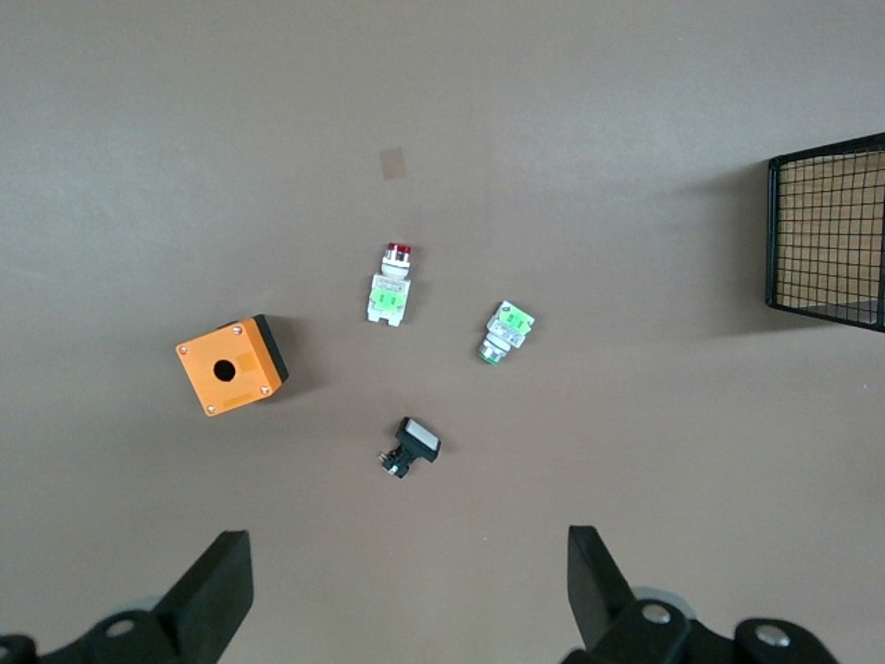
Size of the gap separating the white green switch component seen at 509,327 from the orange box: 20 cm
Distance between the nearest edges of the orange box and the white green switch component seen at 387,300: 10 cm
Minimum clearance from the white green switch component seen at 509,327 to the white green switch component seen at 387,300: 9 cm
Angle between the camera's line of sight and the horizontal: 79 deg
